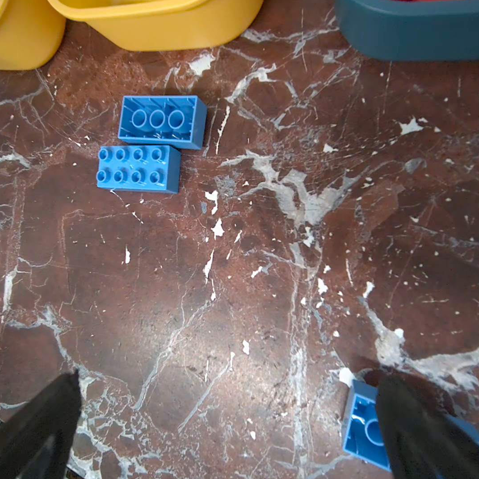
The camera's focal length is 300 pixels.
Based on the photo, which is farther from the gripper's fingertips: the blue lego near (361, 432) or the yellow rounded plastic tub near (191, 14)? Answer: The yellow rounded plastic tub
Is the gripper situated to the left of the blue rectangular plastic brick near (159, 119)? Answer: No
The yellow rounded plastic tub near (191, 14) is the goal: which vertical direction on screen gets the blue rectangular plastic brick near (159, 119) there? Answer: Up
